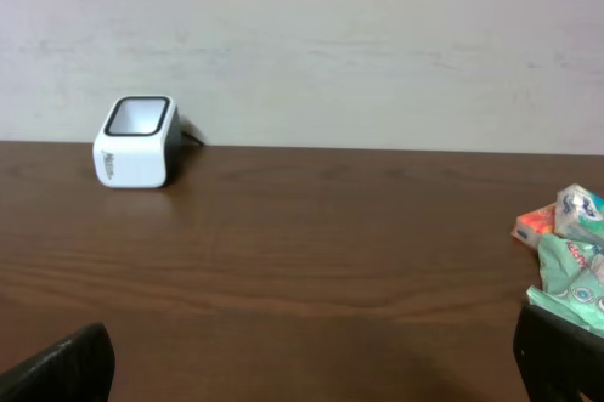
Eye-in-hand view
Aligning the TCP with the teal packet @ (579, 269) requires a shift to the right.
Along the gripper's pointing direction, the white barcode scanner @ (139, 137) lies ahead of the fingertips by 39.3 cm.
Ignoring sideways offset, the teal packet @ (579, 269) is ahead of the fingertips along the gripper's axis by 19.7 cm.
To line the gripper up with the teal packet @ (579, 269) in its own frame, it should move 22.2 cm to the right and 10.6 cm down.
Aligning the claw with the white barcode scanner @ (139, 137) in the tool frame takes 20.1 cm to the left and 4.9 cm down.
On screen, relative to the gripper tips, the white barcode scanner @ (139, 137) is higher.
